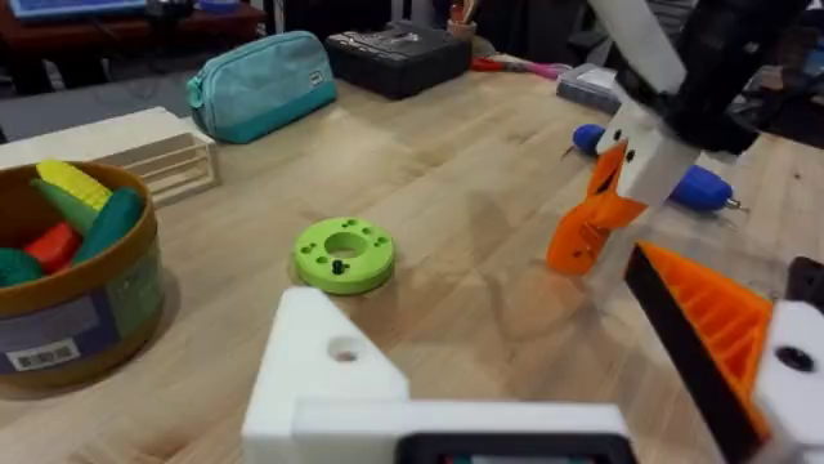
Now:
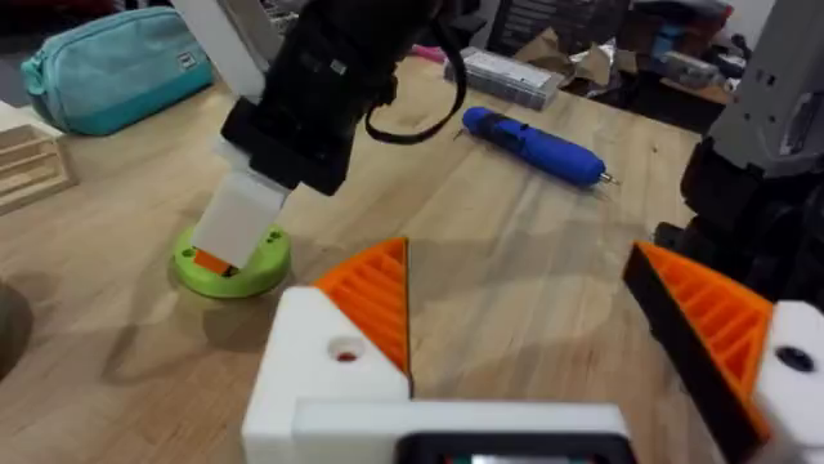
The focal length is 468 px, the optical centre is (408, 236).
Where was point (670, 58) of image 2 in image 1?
[822, 73]
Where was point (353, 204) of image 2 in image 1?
[457, 216]
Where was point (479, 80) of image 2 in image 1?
[594, 97]
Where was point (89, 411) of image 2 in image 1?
[219, 378]
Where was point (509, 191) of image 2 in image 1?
hidden
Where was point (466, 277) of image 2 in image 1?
[566, 297]
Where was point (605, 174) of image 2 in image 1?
[732, 200]
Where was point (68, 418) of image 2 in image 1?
[203, 381]
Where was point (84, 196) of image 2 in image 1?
[225, 195]
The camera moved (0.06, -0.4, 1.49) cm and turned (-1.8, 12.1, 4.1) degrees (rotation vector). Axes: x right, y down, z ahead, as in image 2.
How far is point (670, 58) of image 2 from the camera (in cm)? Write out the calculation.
Same point in image 1: (822, 73)
Lens distortion: small
Without the rotation = (822, 73) rotated by (1.8, -12.1, -4.1) degrees = (664, 58)
Shift in x = 664 - 670 = -6 px, too small to triangulate
Estimated depth: about 171.8 cm
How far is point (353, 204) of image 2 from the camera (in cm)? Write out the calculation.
Same point in image 1: (457, 216)
Lens distortion: small
Without the rotation = (457, 216) rotated by (1.8, -12.1, -4.1) degrees = (356, 201)
Shift in x = 356 - 353 = 3 px, too small to triangulate
Estimated depth: about 49.1 cm
